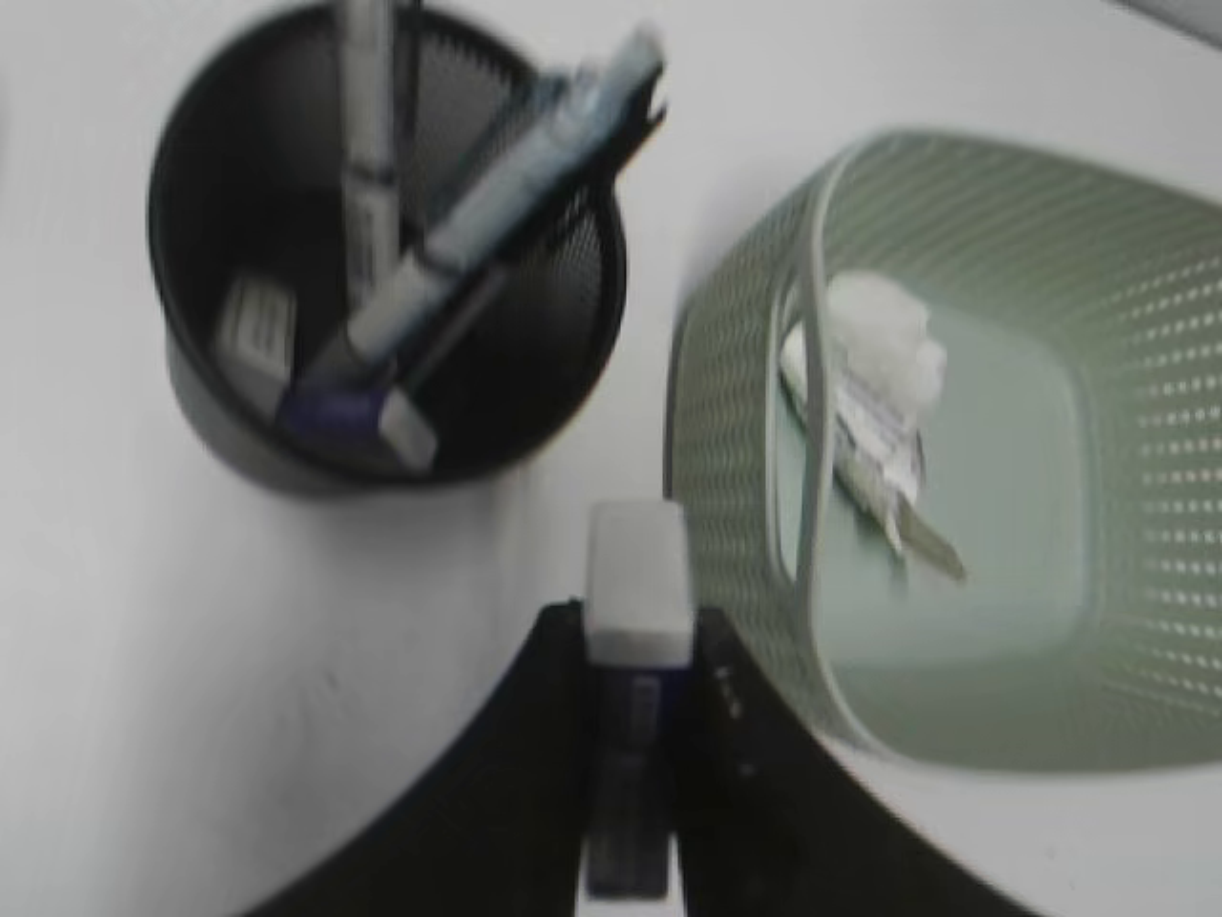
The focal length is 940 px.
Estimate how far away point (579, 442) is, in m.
0.278
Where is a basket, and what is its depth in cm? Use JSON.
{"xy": [736, 480], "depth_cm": 22.6}
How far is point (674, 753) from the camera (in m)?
0.108
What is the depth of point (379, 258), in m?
0.186
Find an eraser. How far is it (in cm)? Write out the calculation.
Pixel: (638, 556)
Edges: (639, 501), (639, 667)
Span in the image = 667 - 501 = 166 px
Physical span ≈ 2.0 cm
Distance from the camera = focal length · physical span / span in the image = 940 · 2.0 / 166 = 11.3 cm
